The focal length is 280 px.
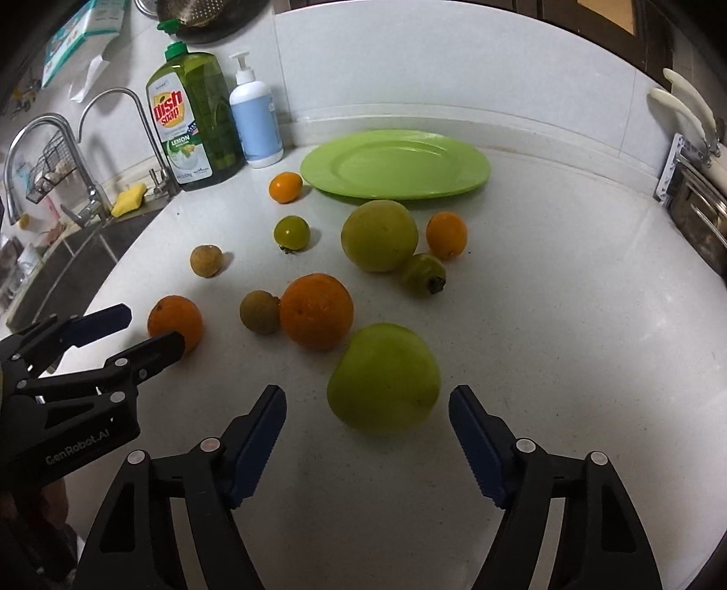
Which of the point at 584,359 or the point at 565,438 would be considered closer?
the point at 565,438

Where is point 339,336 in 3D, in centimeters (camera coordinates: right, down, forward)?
(-1.4, 1.3, 14.6)

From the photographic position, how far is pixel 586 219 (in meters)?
0.236

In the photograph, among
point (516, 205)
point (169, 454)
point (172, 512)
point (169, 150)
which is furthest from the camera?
point (169, 150)

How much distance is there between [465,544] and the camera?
0.296ft

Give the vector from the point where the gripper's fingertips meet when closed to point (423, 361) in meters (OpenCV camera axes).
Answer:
(0.021, -0.017, -0.022)

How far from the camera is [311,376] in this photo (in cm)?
15.2

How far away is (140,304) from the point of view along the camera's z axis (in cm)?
20.2

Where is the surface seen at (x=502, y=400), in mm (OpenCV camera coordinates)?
(73, 48, 134)

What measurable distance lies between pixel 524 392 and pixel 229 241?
270 mm

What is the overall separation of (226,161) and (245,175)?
0.124 feet

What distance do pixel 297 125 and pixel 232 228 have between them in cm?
24.1

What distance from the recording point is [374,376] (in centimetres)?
10.2

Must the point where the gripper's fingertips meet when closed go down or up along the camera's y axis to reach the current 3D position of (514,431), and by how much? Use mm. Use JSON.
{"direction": "down", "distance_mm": 26}

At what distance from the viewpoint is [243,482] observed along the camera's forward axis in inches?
2.52

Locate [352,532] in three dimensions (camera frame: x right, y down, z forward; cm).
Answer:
(-0.7, 10.2, 10.0)

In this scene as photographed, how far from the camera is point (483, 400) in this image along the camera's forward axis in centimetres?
13.5

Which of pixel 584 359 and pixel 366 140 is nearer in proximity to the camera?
pixel 584 359

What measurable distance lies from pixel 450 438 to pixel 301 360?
0.307ft

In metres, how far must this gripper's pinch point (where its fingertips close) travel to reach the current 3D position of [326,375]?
0.033

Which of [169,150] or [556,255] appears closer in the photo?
[556,255]

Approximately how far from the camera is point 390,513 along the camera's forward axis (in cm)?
10.5

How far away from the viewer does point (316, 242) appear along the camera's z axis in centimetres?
22.5

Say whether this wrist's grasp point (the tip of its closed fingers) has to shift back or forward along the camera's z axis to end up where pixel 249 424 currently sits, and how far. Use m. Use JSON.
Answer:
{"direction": "back", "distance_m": 0.049}

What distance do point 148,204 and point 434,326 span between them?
0.577 m

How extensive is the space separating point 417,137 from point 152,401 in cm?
42.8

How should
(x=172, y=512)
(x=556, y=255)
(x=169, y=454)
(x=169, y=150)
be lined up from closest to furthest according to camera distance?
1. (x=172, y=512)
2. (x=169, y=454)
3. (x=556, y=255)
4. (x=169, y=150)
